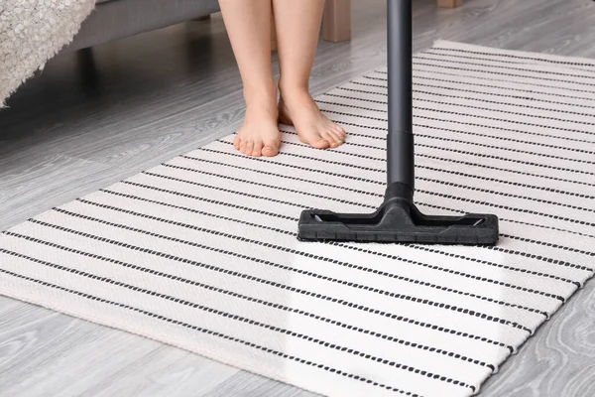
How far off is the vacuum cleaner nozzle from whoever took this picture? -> about 212 centimetres
